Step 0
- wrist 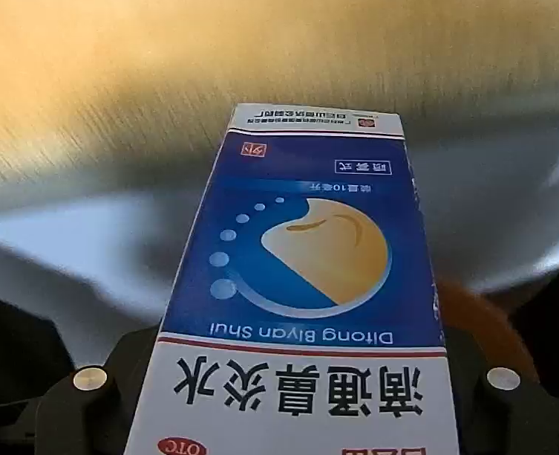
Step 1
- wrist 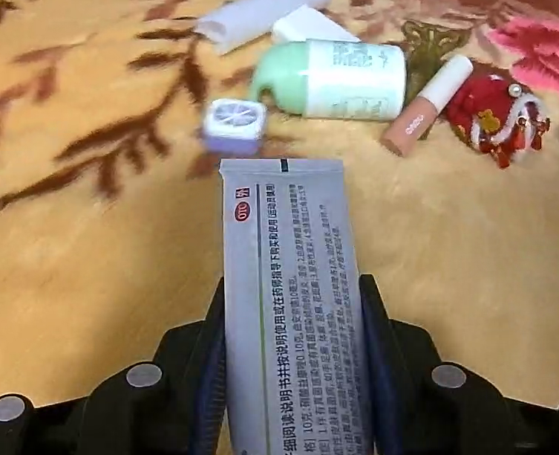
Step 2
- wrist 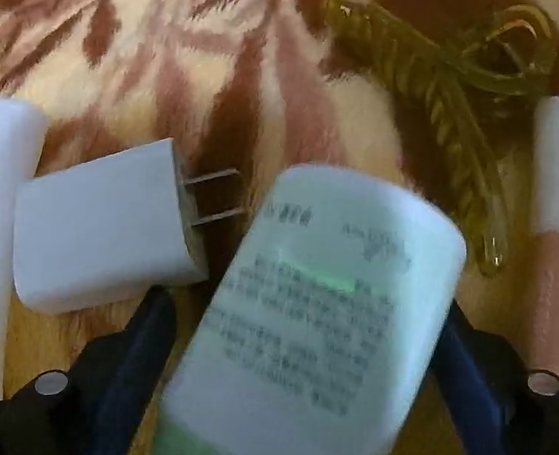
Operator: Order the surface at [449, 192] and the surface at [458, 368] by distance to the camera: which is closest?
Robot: the surface at [458, 368]
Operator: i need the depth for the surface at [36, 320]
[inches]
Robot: about 4.9 in
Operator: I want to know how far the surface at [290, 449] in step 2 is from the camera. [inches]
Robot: about 2.8 in
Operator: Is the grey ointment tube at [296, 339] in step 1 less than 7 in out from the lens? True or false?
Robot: true
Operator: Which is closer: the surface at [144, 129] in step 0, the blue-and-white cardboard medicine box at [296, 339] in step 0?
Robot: the blue-and-white cardboard medicine box at [296, 339] in step 0
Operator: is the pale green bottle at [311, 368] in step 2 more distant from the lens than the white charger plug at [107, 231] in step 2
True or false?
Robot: false
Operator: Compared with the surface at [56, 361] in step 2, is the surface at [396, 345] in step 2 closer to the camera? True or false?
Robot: true
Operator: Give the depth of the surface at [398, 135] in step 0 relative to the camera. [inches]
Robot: about 4.8 in
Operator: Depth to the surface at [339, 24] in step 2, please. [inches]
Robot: about 5.8 in
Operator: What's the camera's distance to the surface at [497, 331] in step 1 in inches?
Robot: about 5.9 in
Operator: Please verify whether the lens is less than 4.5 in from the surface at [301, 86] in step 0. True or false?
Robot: false
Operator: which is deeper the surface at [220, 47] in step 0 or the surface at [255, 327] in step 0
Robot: the surface at [220, 47] in step 0
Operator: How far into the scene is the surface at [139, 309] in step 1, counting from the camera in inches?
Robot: about 6.2 in
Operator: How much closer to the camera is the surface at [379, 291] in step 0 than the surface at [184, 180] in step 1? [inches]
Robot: 5.5 in
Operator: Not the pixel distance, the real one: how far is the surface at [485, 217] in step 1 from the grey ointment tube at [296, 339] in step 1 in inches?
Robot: about 5.9 in
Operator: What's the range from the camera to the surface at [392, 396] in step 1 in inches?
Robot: about 3.1 in
